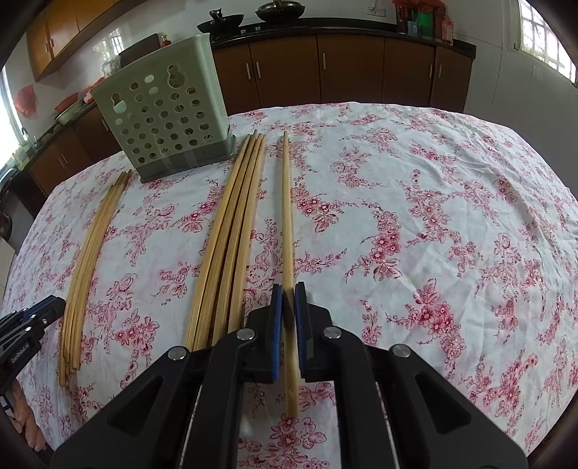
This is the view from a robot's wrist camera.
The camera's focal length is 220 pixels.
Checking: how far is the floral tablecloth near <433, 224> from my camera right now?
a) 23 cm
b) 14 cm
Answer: b
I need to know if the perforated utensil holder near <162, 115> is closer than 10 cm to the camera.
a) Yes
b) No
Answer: b
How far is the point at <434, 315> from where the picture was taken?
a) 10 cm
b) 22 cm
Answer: a
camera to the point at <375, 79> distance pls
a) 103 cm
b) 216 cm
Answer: a
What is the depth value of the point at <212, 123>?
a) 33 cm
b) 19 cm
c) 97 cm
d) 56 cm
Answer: b
